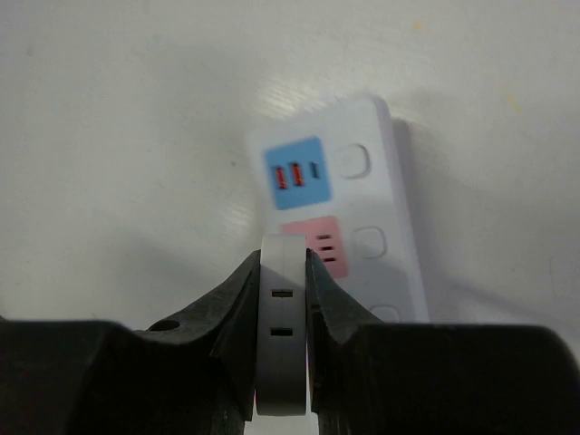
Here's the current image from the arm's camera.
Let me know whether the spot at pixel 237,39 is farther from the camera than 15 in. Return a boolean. false
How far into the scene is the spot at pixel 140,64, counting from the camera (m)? 0.296
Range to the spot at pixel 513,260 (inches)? 7.6
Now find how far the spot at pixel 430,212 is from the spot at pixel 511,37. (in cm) 10.1
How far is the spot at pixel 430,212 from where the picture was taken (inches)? 8.3
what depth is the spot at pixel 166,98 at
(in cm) 28.7
